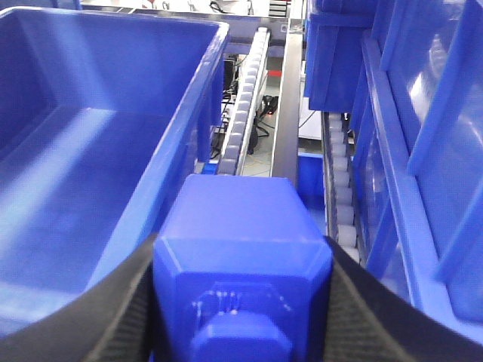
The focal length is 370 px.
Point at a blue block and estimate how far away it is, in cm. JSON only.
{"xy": [238, 219], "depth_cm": 10.9}
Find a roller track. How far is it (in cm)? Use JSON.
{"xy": [245, 113], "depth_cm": 69.4}
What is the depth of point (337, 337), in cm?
8.8
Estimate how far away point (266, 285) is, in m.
0.084
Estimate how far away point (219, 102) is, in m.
0.580
